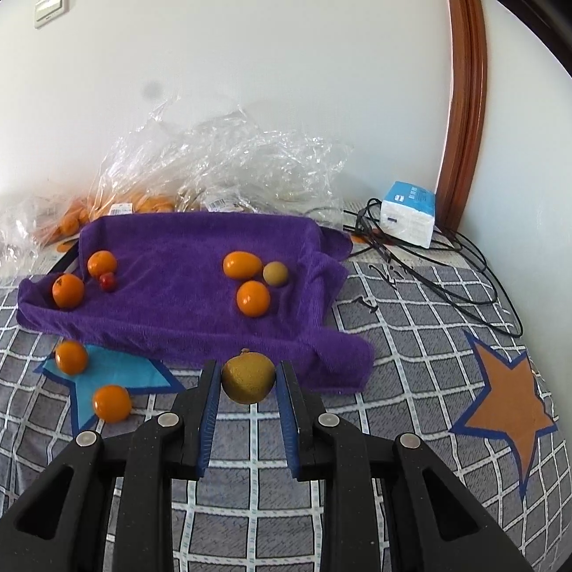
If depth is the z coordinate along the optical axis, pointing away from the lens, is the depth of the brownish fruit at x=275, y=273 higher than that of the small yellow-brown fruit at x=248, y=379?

yes

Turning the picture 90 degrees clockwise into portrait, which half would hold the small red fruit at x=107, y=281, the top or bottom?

top

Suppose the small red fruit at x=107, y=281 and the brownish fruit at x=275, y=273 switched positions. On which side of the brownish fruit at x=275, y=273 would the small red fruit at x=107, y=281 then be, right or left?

right

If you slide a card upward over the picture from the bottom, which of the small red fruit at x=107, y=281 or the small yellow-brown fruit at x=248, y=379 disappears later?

the small red fruit

